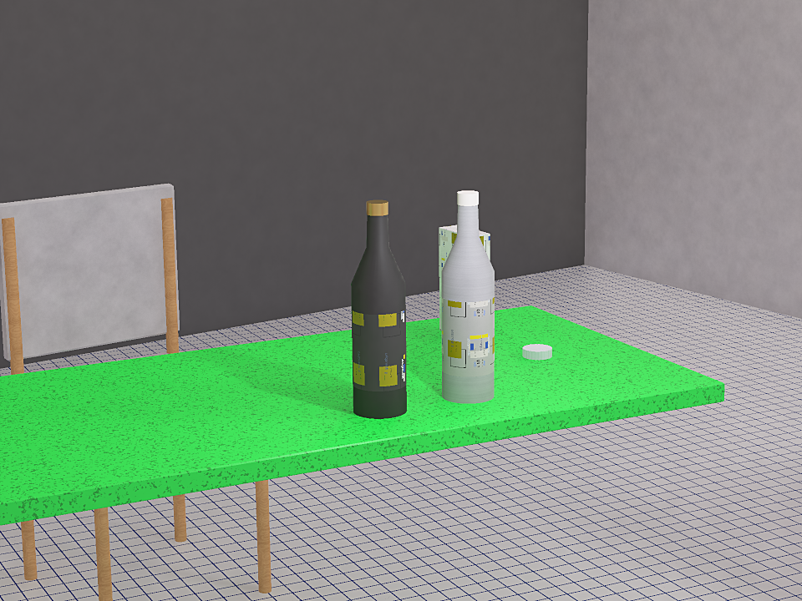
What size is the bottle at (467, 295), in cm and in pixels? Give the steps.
Physical size ≈ 30.6 cm
Edges: (467, 190), (467, 403)
Apparent size = 403 - 190 = 213 px
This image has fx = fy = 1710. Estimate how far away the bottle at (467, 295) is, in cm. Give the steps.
Distance = focal length * physical size / apparent size = 1710 * 30.6 / 213 = 245.7 cm
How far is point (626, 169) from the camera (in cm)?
666.3
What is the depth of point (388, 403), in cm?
238.2
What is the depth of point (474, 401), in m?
2.451
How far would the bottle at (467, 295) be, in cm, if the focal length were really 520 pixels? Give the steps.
Distance = focal length * physical size / apparent size = 520 * 30.6 / 213 = 74.7 cm
